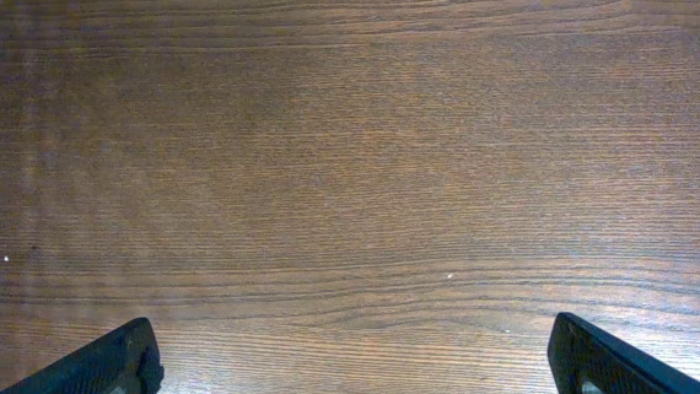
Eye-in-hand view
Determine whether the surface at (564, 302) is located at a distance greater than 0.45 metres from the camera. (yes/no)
no
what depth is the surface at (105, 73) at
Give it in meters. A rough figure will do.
roughly 0.27 metres
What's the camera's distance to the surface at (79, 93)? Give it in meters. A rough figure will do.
roughly 0.27 metres
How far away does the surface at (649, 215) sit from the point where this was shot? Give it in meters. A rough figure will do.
roughly 0.22 metres
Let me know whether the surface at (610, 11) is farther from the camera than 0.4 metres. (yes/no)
no
